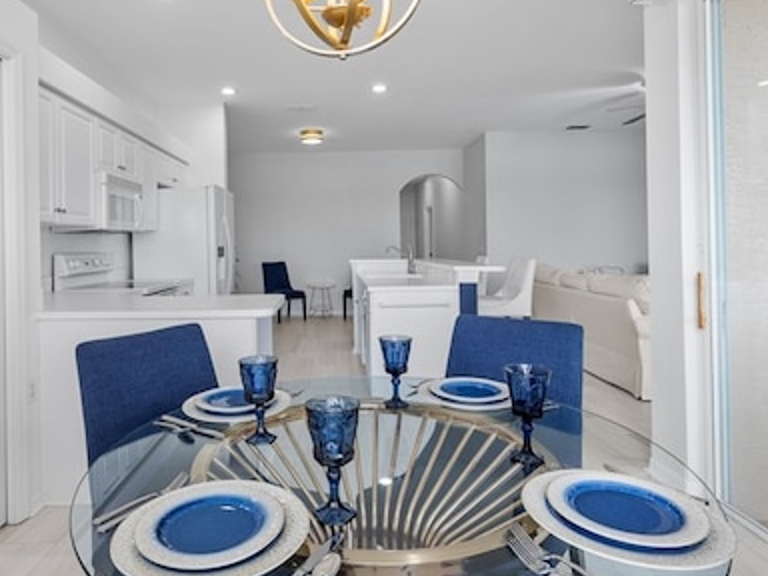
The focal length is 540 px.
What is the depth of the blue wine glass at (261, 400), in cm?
129.3
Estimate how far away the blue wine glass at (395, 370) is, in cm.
153.8
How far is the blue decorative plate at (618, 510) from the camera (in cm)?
89.5
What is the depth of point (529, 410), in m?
1.18
